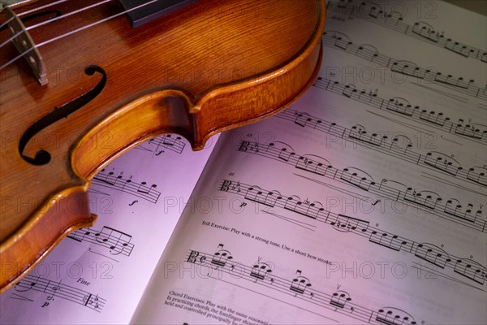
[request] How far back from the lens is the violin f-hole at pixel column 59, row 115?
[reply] ~476mm
